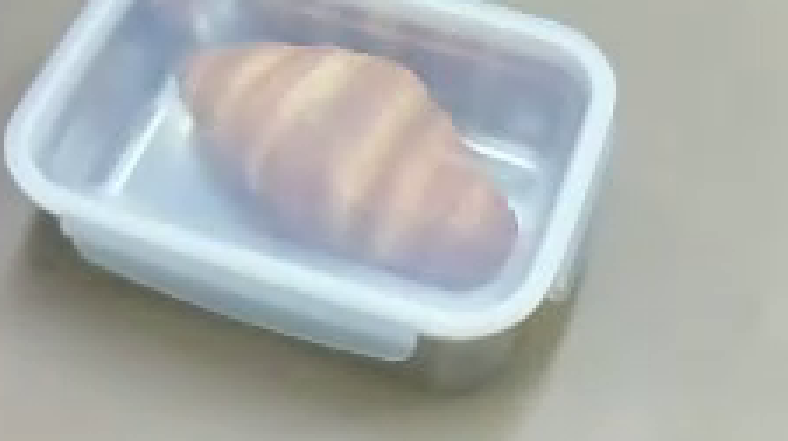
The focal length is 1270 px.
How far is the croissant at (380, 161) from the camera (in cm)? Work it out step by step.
True span ≈ 12.7 cm
Edge pixels: (183, 96), (505, 203)
Span in the image = √((505 - 183)² + (203 - 96)²) = 339 px
Depth = focal length · true span / span in the image = 1270 · 12.7 / 339 = 47.6 cm
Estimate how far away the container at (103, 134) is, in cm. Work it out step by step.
True span ≈ 19.4 cm
Edge pixels: (50, 62), (584, 231)
Span in the image = √((584 - 50)² + (231 - 62)²) = 560 px
Depth = focal length · true span / span in the image = 1270 · 19.4 / 560 = 44.0 cm
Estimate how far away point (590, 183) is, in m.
0.415
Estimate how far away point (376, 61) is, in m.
0.457
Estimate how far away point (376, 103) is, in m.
0.442
